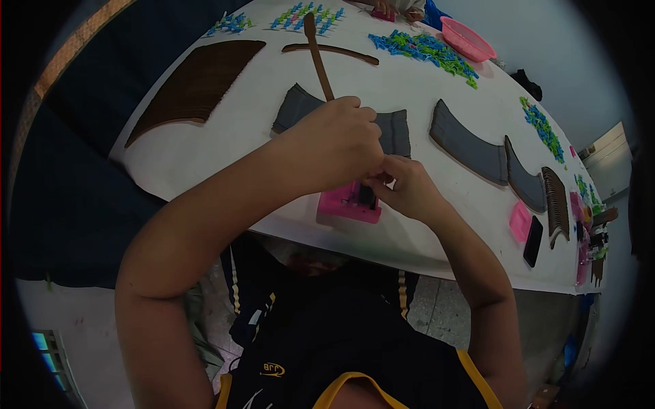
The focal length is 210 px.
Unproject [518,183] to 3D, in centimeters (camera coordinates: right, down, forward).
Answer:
(60.9, -7.3, 45.0)

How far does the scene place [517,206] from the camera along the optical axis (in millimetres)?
425

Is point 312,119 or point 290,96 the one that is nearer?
point 312,119

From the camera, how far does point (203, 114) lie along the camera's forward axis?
1.318 feet

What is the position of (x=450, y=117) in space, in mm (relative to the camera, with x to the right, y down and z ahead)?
(349, -251, 476)

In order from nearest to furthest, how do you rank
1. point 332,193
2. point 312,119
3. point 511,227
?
point 312,119, point 332,193, point 511,227

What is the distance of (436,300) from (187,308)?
1.44 metres

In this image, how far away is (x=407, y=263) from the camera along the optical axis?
1.348ft

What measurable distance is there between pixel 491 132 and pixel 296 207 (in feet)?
2.13

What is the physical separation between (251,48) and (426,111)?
560 millimetres

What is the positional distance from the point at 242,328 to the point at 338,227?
14.55 inches

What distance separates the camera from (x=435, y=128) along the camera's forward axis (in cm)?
46.0

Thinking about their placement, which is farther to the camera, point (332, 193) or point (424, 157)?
point (424, 157)

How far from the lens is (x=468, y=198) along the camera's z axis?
16.88 inches

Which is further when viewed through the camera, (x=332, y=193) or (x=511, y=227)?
(x=511, y=227)

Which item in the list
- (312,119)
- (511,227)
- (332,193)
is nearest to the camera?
(312,119)

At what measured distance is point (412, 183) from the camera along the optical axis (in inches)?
10.81

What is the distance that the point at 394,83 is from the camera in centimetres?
49.5

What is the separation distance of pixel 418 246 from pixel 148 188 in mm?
643

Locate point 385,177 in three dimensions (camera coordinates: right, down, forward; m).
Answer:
(0.099, -0.049, 0.339)

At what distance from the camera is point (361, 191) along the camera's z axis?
367 millimetres

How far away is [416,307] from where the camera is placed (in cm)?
102.9

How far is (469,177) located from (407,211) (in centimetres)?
29.3
